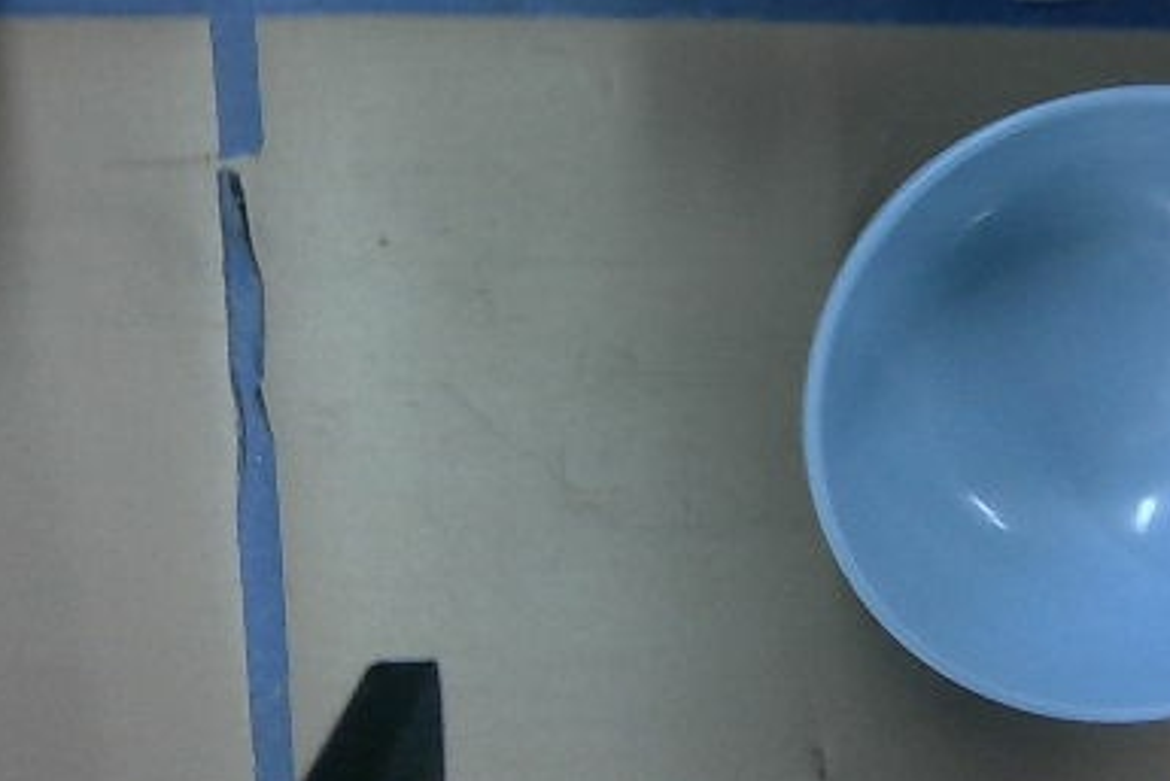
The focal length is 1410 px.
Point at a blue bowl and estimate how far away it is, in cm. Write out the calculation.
Location: (1141, 372)
Endpoints: (1136, 89), (1136, 718)
Apparent size = 718 − 89 = 629 px
Actual size ≈ 13.0 cm
Depth = focal length × actual size ÷ apparent size = 1410 × 13.0 ÷ 629 = 29.1 cm
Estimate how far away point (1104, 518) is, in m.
0.318
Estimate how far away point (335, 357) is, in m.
0.307
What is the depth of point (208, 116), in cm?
29.4
